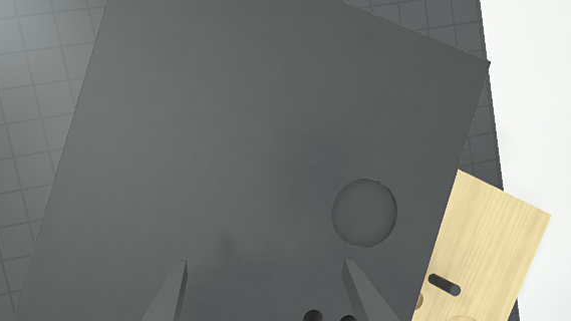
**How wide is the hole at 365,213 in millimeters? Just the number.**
41

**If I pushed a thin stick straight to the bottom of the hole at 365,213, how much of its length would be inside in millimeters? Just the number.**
4

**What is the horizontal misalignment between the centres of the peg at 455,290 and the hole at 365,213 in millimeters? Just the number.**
108

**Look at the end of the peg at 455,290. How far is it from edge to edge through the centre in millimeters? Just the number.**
9

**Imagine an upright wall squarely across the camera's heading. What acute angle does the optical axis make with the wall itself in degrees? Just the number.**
13

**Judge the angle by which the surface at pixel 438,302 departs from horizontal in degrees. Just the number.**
0

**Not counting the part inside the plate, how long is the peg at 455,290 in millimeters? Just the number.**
26

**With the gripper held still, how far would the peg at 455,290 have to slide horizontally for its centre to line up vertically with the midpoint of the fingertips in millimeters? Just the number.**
166

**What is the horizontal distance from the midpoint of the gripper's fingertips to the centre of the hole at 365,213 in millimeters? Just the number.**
70

